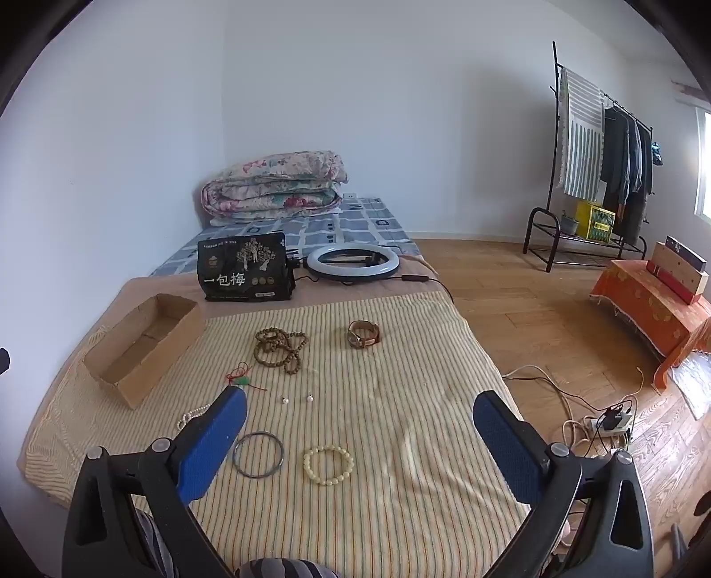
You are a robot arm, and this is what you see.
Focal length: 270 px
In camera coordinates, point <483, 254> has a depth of 1.716 metres.
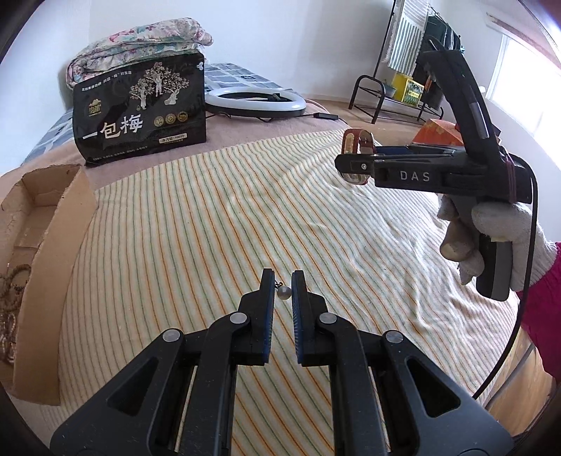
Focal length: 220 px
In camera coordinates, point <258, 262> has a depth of 0.194 metres.
